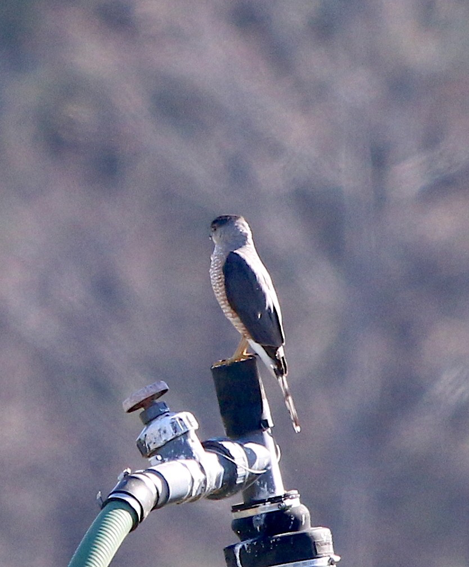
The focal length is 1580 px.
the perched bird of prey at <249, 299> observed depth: 3.02 m
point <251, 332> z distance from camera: 2.99 m
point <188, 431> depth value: 2.01 m
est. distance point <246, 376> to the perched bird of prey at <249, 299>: 0.88 m
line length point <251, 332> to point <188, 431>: 0.99 m
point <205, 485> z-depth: 1.99 m
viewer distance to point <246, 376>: 2.15 m
